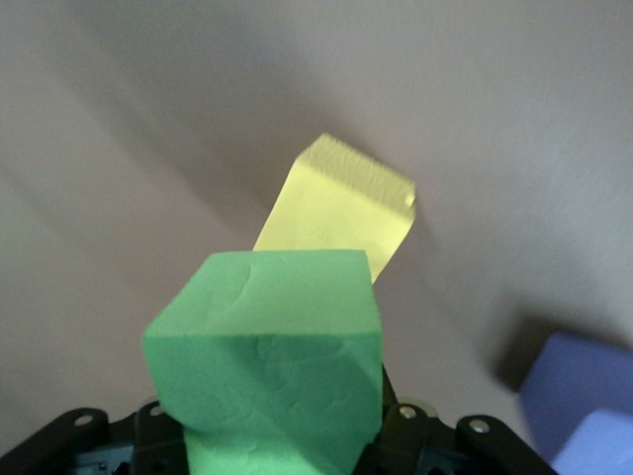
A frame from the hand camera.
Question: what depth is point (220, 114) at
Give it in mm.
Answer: approximately 224 mm

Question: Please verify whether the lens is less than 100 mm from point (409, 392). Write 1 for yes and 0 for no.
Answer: 0

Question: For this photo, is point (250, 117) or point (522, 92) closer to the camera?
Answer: point (522, 92)

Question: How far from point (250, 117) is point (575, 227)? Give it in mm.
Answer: approximately 191 mm

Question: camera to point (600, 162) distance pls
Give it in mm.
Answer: approximately 192 mm

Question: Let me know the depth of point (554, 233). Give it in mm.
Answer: approximately 212 mm

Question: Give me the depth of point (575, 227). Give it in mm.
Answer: approximately 208 mm

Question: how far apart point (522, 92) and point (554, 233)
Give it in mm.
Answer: approximately 79 mm

